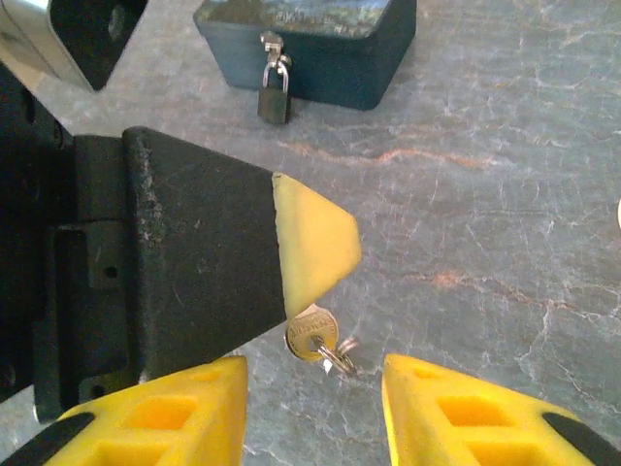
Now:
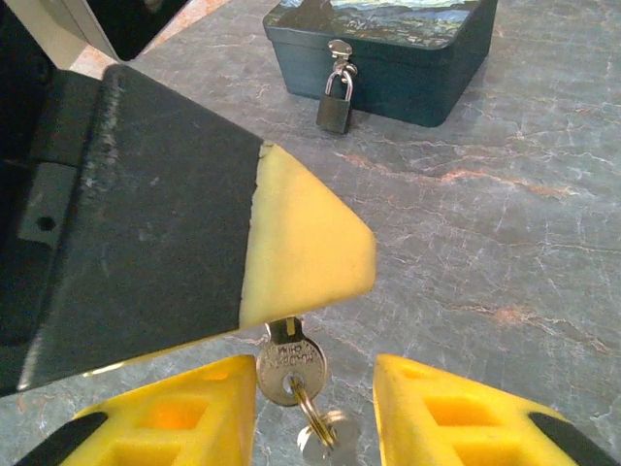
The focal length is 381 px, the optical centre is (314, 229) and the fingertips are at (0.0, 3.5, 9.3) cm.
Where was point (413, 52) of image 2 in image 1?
[341, 42]
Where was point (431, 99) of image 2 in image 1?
[363, 84]
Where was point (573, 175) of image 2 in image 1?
[495, 146]
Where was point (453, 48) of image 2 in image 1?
[377, 35]
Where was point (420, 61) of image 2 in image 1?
[348, 50]
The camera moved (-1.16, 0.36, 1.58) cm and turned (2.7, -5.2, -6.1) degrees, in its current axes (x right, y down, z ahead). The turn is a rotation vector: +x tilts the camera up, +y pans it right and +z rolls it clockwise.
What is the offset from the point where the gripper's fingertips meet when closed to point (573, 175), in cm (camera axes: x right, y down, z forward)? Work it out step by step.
Match in image 1: (495, 146)
Lens distortion: small, but the shift is too small to rely on once the turn is undone
Depth ≈ 26.6 cm
Right of the camera ≈ 18.4 cm
Down from the camera ≈ -3.9 cm
Offset = (right, down, depth) - fingertips = (18.4, -3.9, 26.6) - (0.0, 3.5, 9.3) = (18.4, -7.4, 17.3) cm
Would closing now pinch that exact spot? no
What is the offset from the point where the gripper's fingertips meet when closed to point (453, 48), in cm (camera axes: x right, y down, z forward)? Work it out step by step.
Match in image 1: (377, 35)
Lens distortion: small, but the shift is too small to rely on once the turn is undone
Depth ≈ 26.3 cm
Right of the camera ≈ 9.7 cm
Down from the camera ≈ -12.7 cm
Offset = (right, down, depth) - fingertips = (9.7, -12.7, 26.3) - (0.0, 3.5, 9.3) = (9.7, -16.2, 17.0) cm
Would closing now pinch that exact spot? no
